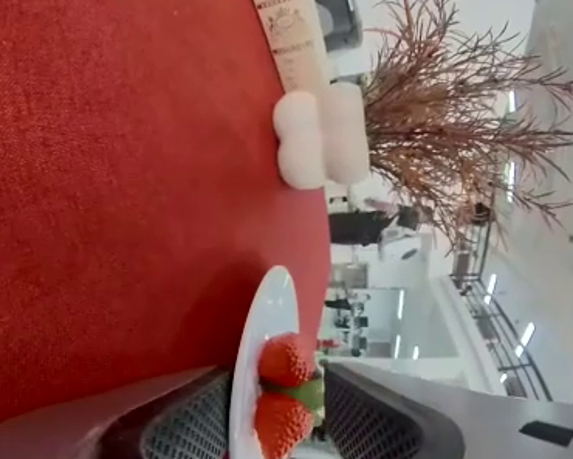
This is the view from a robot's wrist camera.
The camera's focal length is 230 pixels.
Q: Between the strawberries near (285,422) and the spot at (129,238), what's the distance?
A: 12.0cm
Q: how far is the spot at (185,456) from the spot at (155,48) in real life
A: 16.0cm
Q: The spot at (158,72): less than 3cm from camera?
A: no
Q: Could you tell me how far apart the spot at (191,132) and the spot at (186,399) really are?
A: 10.8cm
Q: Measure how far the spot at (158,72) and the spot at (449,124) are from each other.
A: 19.4cm
